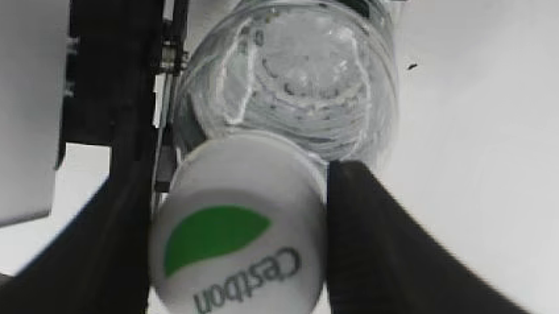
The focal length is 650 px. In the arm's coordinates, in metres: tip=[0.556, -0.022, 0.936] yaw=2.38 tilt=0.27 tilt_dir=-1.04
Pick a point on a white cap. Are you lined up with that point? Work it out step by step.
White cap: pixel (239, 259)
Spot straight below the gripper: (242, 209)
Error right in the image: about 0.004 m
Error up in the image: about 0.001 m
Image right, in the arm's axes = (cos(yaw), sin(yaw)) = (cos(2.38), sin(2.38)) = (-0.724, 0.690)
Image up, in the arm's axes = (-sin(yaw), cos(yaw)) = (-0.690, -0.724)
Move = error right * image right + error up * image up = 0.004 * (-0.724, 0.690) + 0.001 * (-0.690, -0.724) = (-0.004, 0.002) m
New position = tip + move = (0.556, -0.022) + (-0.004, 0.002) = (0.552, -0.020) m
Distance to move = sqrt((-0.004)^2 + 0.002^2) = 0.004 m
Lined up (within 0.02 m)? 0.004 < 0.02, so yes
